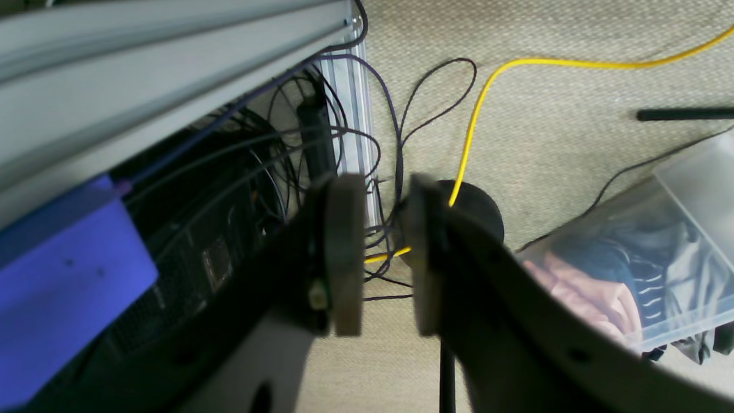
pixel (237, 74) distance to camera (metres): 0.262
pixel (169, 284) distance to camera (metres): 0.486
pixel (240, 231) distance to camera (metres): 0.641
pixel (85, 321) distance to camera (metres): 0.138
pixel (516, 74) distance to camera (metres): 0.581
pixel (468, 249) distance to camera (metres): 0.084
